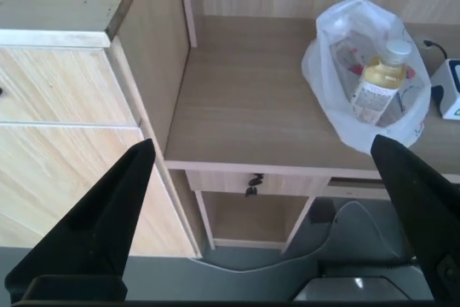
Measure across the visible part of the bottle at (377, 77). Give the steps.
True span ≈ 6.2 cm
Opposite edges: (364, 69), (397, 90)
Span in the image = √((397 - 364)² + (90 - 69)²) = 39 px
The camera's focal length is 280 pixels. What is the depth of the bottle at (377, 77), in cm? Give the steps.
Distance = focal length × true span / span in the image = 280 × 6.2 / 39 = 44.5 cm
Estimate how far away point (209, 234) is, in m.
0.95
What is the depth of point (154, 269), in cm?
108.6
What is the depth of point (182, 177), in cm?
65.1
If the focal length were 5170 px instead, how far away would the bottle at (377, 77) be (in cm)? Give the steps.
Distance = focal length × true span / span in the image = 5170 × 6.2 / 39 = 821.9 cm
